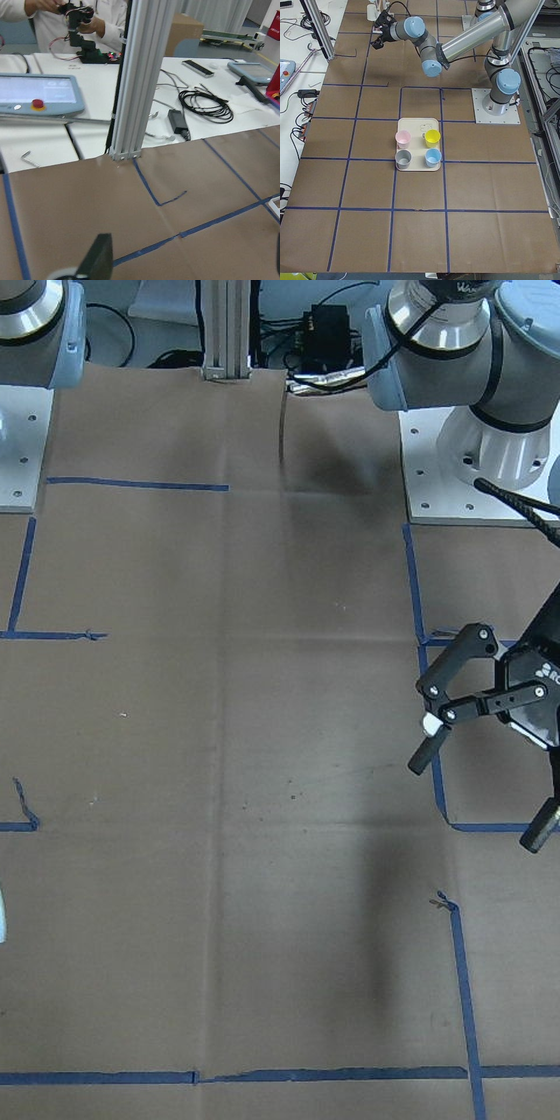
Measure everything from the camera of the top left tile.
To line up with the aluminium post @ (137, 76), the gripper must shift left.
Along the gripper's pointing direction, the aluminium post @ (137, 76) lies ahead of the fingertips by thirty-three centimetres.
Viewed through the wrist-mounted camera, the aluminium post @ (137, 76) is displaced vertically from the gripper's boresight by fourteen centimetres up.
